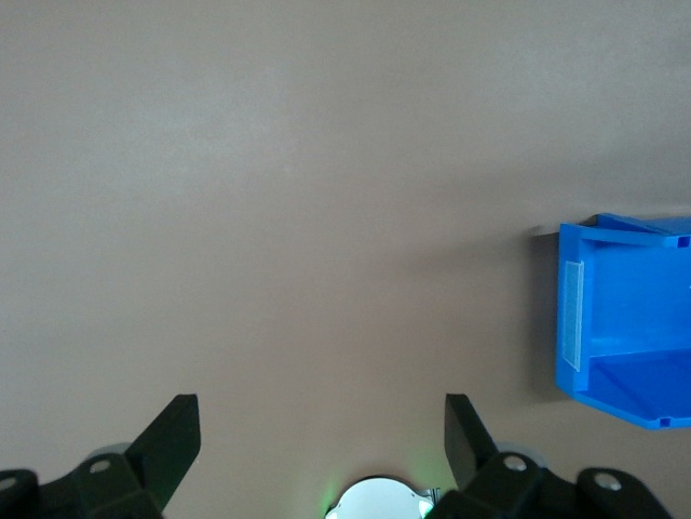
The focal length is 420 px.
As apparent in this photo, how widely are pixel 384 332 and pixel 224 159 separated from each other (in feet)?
1.12

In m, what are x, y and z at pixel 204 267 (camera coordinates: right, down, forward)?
(-0.213, 0.005, 0.618)

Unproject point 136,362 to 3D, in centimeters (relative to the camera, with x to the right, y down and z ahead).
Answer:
(-33.8, 15.7, 66.2)

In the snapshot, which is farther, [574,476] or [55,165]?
[574,476]

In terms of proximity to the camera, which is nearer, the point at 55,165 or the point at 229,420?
the point at 55,165

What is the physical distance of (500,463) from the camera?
0.348ft

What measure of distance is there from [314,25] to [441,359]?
50.2cm

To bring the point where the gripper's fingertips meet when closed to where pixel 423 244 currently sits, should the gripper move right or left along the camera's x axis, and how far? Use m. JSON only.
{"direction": "right", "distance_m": 0.118}

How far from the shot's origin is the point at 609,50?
0.53m

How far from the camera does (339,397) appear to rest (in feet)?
2.19

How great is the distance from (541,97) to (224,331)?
1.832ft

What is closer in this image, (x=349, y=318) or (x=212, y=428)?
(x=349, y=318)

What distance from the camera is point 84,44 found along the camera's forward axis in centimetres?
54.9

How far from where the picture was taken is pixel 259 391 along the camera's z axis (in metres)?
0.67

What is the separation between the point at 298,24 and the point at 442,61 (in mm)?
191

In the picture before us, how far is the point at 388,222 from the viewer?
0.59 metres

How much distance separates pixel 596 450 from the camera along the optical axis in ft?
2.21

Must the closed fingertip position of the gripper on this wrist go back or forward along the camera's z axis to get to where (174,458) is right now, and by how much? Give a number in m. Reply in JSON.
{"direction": "back", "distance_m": 0.034}

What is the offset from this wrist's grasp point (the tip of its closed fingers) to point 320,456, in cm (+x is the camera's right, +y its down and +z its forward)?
(-3.8, 25.9, 53.1)

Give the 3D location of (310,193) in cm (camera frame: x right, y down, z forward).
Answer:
(-5.4, -10.0, 58.7)

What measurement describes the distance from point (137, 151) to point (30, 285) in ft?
0.90

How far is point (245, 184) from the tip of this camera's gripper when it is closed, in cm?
47.6

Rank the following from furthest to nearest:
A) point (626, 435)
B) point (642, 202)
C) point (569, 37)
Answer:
1. point (626, 435)
2. point (642, 202)
3. point (569, 37)

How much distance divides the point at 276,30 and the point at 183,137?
0.19 m

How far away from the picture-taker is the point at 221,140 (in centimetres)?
57.3

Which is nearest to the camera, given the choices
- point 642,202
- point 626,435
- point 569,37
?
point 569,37

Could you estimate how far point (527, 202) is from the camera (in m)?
0.58
